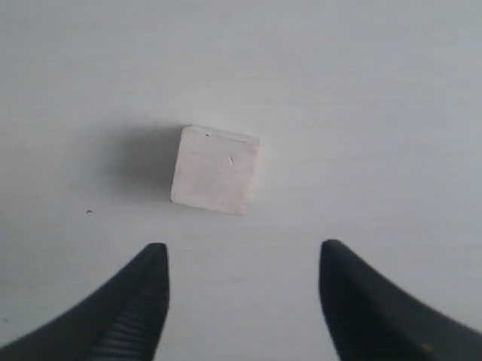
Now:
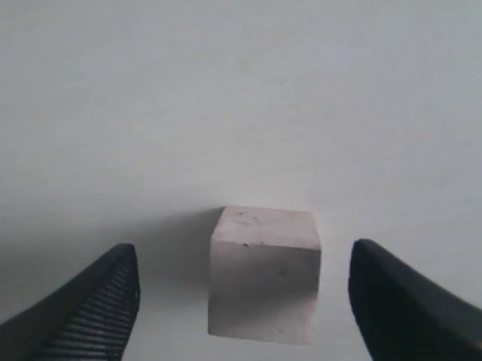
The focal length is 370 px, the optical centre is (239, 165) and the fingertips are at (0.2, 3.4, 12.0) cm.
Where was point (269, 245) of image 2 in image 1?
[223, 137]
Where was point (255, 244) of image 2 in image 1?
[214, 135]
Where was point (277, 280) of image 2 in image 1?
[226, 165]
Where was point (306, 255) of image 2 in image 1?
[249, 147]
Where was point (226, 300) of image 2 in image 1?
[187, 176]
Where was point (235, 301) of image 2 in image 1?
[193, 177]
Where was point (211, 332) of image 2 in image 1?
[172, 200]
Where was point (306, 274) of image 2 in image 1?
[246, 161]
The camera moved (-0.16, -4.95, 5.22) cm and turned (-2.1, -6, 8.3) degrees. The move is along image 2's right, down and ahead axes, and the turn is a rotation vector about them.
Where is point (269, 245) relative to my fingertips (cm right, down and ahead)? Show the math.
Match in image 1: (223, 137)
Lens distortion: small
Without the rotation = (223, 137) rotated by (2.1, 6, -8.3) degrees = (257, 123)
Shift in y = 123 - 245 = -122 px
Pixels from centre = 123 - 165 = -42 px
Depth = (focal length · move down - pixels from centre · move ahead) / shift = (370 · (-4.95) - (-42) · 5.22) / (-122) = (-1831.5 - (-219.24)) / (-122) = -1612.26 / (-122) = 13.2 cm
Right of the camera = (x - centre x) · depth / focal length = (269 - 239) · 13.2 / 370 = 1.1 cm
Down from the camera = (y - centre y) · depth / focal length = (245 - 165) · 13.2 / 370 = 2.9 cm
Offset = (right, down, depth) - fingertips = (1.1, 2.9, 13.2) - (0.2, 3.4, 12.0) = (0.9, -0.5, 1.2) cm
Between the fingers? maybe
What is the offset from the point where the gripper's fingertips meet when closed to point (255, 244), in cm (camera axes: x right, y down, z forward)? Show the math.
Match in image 1: (214, 135)
Lens distortion: small
Without the rotation = (214, 135) rotated by (2.1, 6, -8.3) degrees = (248, 123)
Shift in y = 123 - 244 = -121 px
Pixels from centre = 123 - 165 = -42 px
Depth = (focal length · move down - pixels from centre · move ahead) / shift = (370 · (-4.95) - (-42) · 5.22) / (-121) = (-1831.5 - (-219.24)) / (-121) = -1612.26 / (-121) = 13.3 cm
Right of the camera = (x - centre x) · depth / focal length = (255 - 239) · 13.3 / 370 = 0.6 cm
Down from the camera = (y - centre y) · depth / focal length = (244 - 165) · 13.3 / 370 = 2.8 cm
Offset = (right, down, depth) - fingertips = (0.6, 2.8, 13.3) - (0.2, 3.4, 12.0) = (0.4, -0.6, 1.3) cm
Between the fingers? maybe
